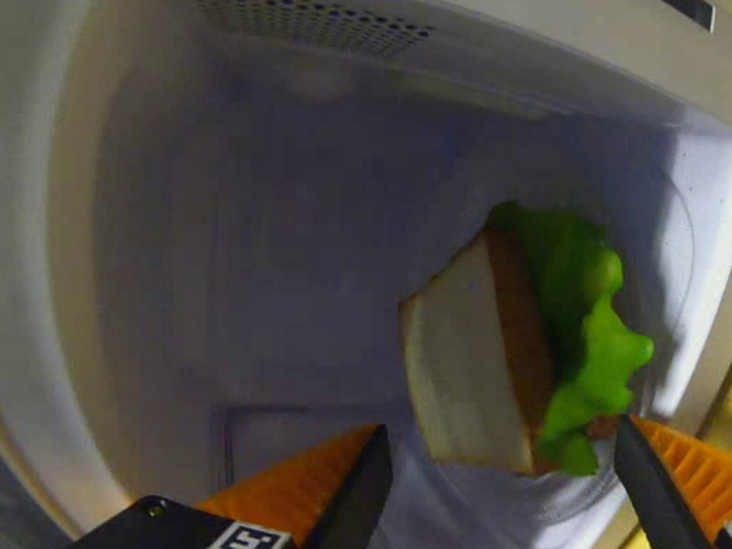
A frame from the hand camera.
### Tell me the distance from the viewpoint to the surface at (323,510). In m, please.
0.098 m

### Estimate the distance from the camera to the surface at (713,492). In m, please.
0.073 m

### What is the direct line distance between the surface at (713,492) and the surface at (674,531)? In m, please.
0.017 m

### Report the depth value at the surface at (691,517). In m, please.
0.067 m

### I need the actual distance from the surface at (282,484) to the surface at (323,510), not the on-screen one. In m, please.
0.019 m

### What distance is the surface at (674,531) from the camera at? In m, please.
0.069 m

